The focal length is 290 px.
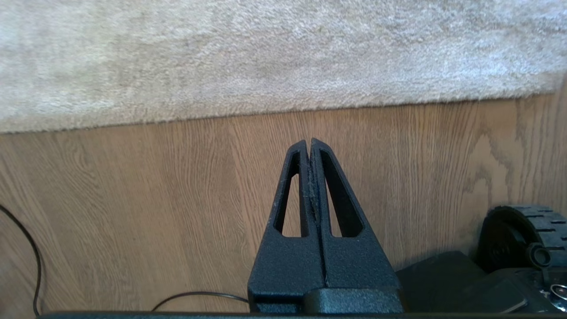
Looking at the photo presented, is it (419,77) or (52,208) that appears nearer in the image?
(419,77)

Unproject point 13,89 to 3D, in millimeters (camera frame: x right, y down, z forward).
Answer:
(-427, -121, 449)

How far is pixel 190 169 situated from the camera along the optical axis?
49.3cm

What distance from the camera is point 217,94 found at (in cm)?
42.8

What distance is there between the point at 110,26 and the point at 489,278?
587 millimetres

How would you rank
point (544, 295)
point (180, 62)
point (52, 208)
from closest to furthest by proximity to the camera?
point (544, 295)
point (180, 62)
point (52, 208)

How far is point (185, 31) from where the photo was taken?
1.304ft

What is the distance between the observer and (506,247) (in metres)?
0.420

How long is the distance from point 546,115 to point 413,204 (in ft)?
0.756

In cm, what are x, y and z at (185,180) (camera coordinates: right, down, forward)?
(-17.3, 2.6, 50.2)

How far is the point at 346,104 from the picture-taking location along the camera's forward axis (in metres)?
0.423

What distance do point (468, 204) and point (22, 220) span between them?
2.780 ft

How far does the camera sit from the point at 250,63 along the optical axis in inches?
16.10

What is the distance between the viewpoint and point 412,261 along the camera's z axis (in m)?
0.539

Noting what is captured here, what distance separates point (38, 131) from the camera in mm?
484

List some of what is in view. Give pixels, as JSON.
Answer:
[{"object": "thin dark cable", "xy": [34, 247]}]

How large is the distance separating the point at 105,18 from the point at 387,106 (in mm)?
425

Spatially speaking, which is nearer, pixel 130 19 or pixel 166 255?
pixel 130 19
